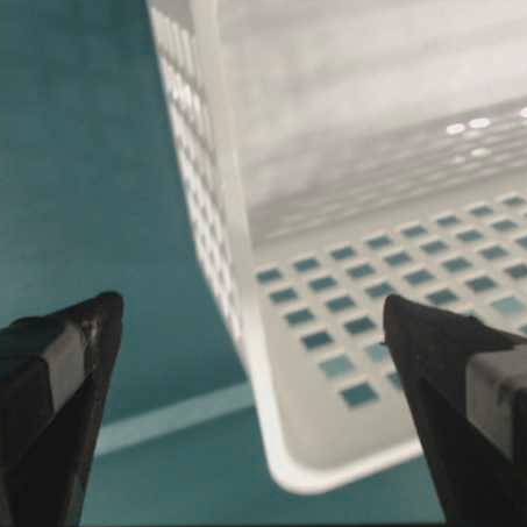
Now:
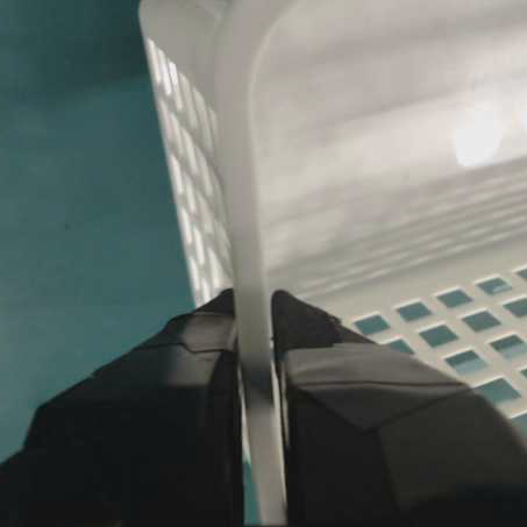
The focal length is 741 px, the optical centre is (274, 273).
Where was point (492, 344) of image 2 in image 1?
[446, 266]
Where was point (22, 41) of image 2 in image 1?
out of view
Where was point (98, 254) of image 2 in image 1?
[100, 189]
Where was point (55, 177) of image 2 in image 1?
[63, 119]
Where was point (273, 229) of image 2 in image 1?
[255, 170]
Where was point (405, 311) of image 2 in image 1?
[371, 241]
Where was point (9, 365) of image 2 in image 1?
[22, 289]
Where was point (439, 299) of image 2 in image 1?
[401, 231]
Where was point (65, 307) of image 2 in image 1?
[72, 237]
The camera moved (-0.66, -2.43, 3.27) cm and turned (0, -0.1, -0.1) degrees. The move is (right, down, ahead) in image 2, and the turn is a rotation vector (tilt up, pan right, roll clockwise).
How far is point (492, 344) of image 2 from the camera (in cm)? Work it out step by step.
Match in image 1: (446, 266)
Lens distortion: small
Without the rotation = (446, 266) rotated by (0, 0.1, 0.1) degrees = (447, 266)
Shift in y = 266 - 344 = -78 px
Pixels from centre = 266 - 273 = -7 px
Depth = (focal length * move down - pixels from centre * move ahead) / shift = (741 * (-2.43) - (-7) * 3.27) / (-78) = (-1800.63 - (-22.89)) / (-78) = -1777.74 / (-78) = 22.8 cm
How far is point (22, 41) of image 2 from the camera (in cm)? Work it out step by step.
Match in image 1: out of view, so can't triangulate
Depth ~ 20.5 cm
